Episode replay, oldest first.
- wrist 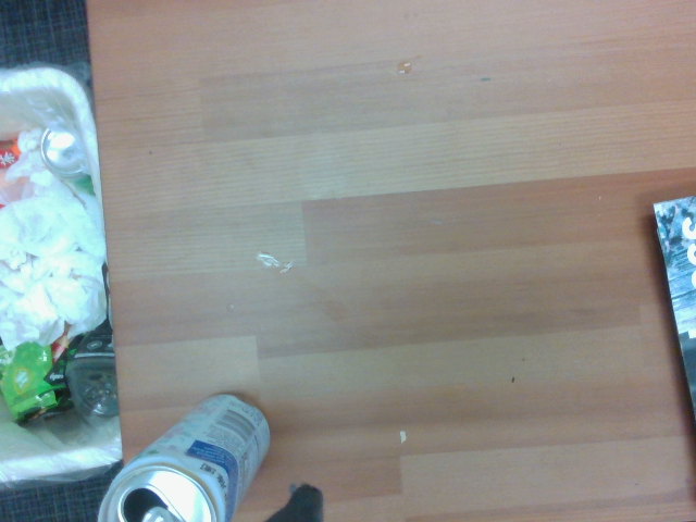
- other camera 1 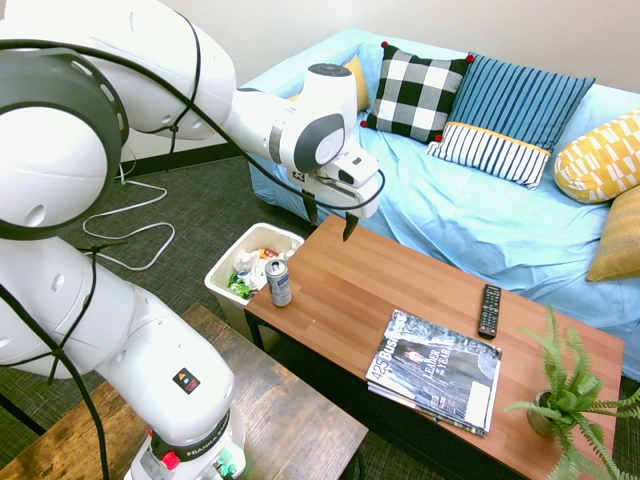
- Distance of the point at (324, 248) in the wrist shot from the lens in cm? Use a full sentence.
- From where the picture was taken, the point at (324, 248) in the wrist shot is about 44.4 cm away.
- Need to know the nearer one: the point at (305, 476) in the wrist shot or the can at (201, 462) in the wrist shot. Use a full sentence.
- Out of the point at (305, 476) in the wrist shot and the can at (201, 462) in the wrist shot, closest to the camera is the can at (201, 462) in the wrist shot.
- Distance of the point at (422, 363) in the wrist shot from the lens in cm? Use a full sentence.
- Measured from the camera, the point at (422, 363) in the wrist shot is 44.2 cm away.
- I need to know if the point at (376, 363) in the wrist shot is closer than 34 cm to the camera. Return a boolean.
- false
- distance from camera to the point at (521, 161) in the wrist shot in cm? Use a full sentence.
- Looking through the camera, the point at (521, 161) in the wrist shot is about 44.3 cm away.
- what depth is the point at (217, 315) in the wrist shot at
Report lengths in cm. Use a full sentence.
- The point at (217, 315) in the wrist shot is at a depth of 44.4 cm.
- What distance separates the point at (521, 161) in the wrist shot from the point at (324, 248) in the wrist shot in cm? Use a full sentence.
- The distance separating the point at (521, 161) in the wrist shot and the point at (324, 248) in the wrist shot is roughly 14.4 cm.
